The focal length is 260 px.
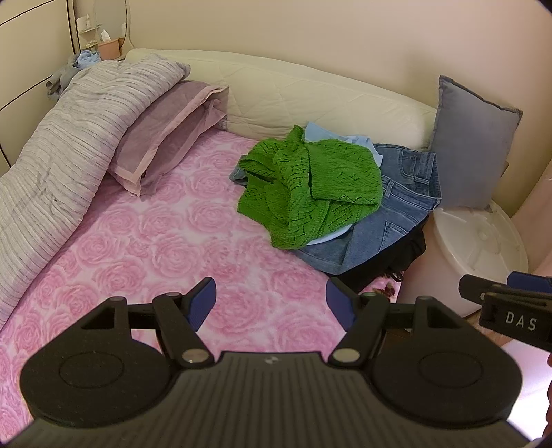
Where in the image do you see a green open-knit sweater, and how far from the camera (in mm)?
(311, 189), 554 mm

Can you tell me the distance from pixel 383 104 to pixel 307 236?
0.48 meters

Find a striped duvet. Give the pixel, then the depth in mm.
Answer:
(69,137), 583 mm

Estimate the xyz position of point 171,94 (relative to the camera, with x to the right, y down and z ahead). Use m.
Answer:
(-0.316, -0.399, 0.707)

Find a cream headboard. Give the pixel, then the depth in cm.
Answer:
(311, 99), 72.5 cm

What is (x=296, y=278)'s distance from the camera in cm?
55.4

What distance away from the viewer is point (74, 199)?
1.805 ft

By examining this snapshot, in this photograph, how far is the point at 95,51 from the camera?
103.7 centimetres

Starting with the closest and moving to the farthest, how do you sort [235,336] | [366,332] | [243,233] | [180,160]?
[366,332] < [235,336] < [243,233] < [180,160]

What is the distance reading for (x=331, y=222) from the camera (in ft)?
1.76

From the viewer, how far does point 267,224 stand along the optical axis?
25.06 inches

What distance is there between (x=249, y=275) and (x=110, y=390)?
52.4 cm

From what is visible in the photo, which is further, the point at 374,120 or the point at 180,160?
the point at 180,160

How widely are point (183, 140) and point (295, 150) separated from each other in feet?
1.26

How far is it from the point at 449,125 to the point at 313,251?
0.51 m

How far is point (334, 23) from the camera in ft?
2.20

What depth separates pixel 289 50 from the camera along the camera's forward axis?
806 mm

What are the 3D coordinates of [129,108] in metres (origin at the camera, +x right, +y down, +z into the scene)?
(-0.402, -0.320, 0.606)

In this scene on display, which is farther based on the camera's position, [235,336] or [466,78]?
[466,78]

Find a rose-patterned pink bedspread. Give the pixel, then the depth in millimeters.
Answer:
(145,241), 602 millimeters

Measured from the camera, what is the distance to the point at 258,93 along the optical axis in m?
0.78

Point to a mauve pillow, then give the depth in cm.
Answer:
[166,130], 68.4 cm
